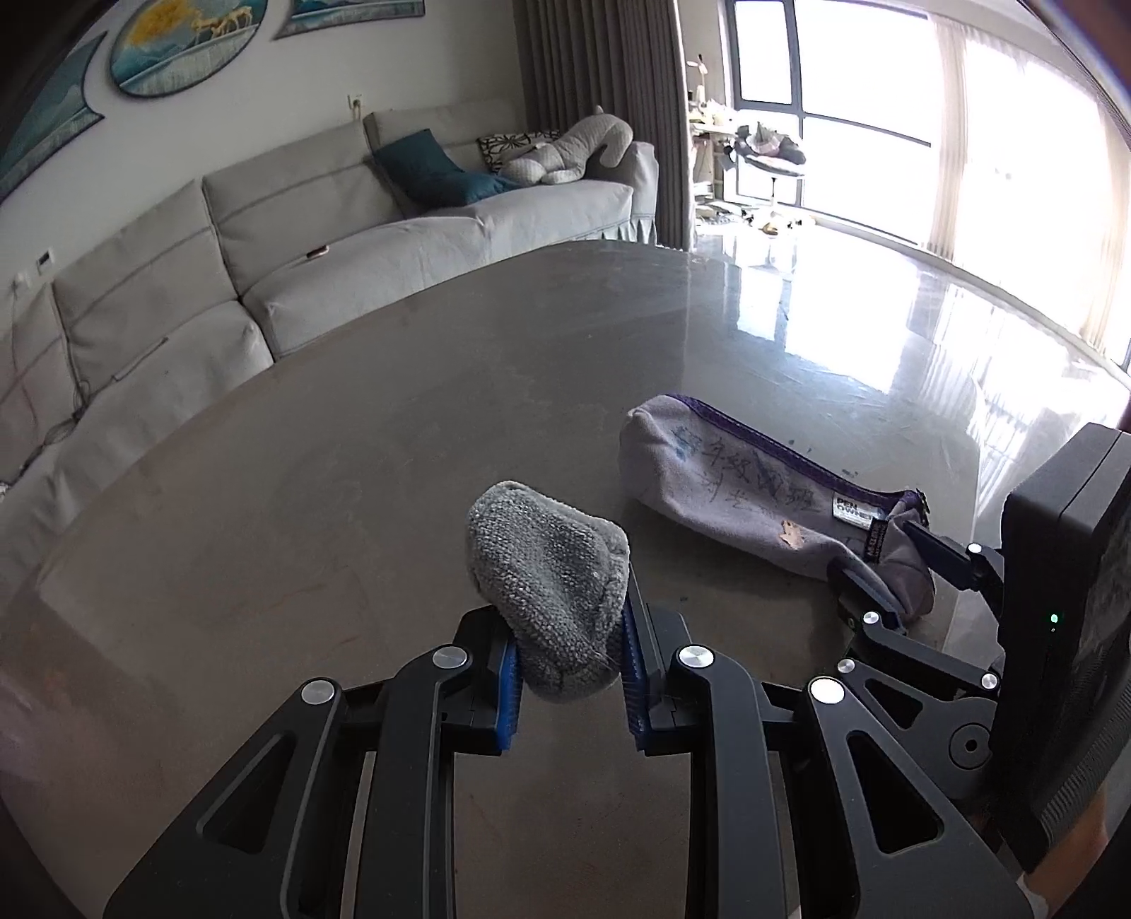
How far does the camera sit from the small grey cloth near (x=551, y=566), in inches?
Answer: 3.8 in.
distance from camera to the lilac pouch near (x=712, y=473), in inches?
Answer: 9.0 in.
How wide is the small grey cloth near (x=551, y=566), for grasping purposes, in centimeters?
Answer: 3.3 cm.
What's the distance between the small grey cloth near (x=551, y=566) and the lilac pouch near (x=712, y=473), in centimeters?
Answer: 16.0 cm.
